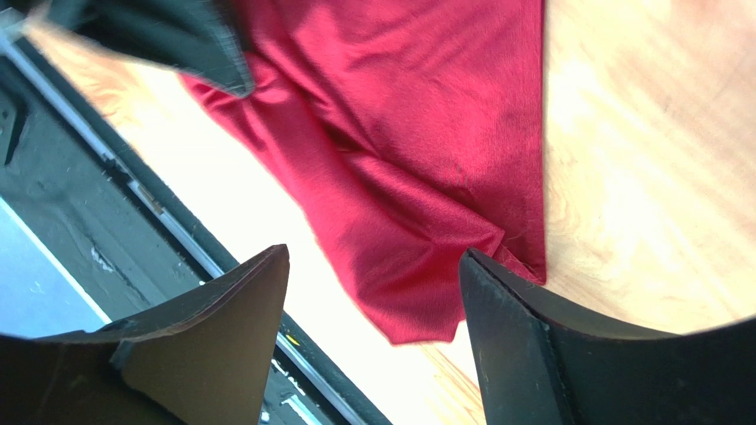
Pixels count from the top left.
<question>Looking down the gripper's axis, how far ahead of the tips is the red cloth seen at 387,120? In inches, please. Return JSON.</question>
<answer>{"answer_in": 3}</answer>
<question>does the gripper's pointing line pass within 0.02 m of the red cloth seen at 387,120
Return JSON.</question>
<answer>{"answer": true}</answer>
